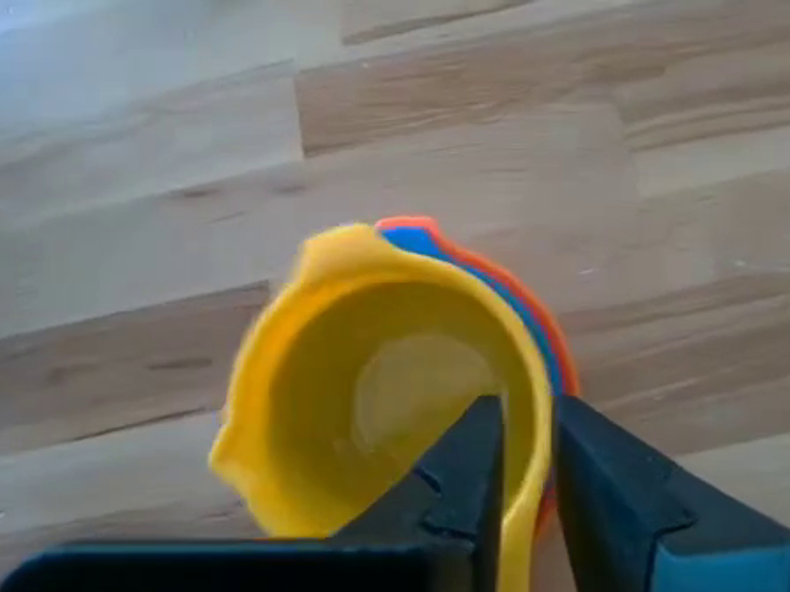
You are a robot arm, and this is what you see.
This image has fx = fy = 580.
Which way is the yellow cup from the gripper, left or right? Tell me briefly. Answer: Left, judging by the image.
Please report the distance between the lens and the yellow cup. Answer in a sentence. Answer: It's 15.3 cm away.
